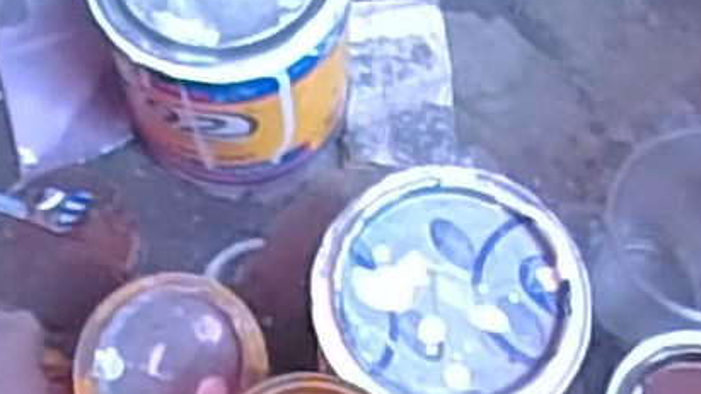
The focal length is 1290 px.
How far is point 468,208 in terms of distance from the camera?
0.496 metres

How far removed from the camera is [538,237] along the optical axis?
49.3 centimetres

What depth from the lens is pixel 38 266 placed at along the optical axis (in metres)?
0.594

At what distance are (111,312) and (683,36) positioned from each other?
0.320 m

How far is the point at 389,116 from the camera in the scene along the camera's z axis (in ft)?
2.036

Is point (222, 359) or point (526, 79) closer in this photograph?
point (222, 359)

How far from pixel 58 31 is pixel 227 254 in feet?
0.464

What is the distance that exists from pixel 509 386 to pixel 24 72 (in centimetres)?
29.1

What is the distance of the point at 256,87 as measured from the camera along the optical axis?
500 mm

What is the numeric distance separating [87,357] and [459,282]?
5.94 inches

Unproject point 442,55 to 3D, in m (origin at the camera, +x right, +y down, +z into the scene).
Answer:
(0.045, -0.069, 0.636)

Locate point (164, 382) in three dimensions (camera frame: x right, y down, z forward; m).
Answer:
(-0.074, 0.075, 0.515)

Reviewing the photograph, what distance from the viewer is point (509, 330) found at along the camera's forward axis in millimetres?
484

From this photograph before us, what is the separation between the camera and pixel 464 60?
25.19 inches

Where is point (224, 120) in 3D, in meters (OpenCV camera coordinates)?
(-0.052, -0.032, 0.531)

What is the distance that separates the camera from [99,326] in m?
0.516

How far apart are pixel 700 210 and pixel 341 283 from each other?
0.214 m

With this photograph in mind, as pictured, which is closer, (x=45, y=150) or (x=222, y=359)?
(x=222, y=359)

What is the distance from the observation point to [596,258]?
599 millimetres

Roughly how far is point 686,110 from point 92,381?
313 mm
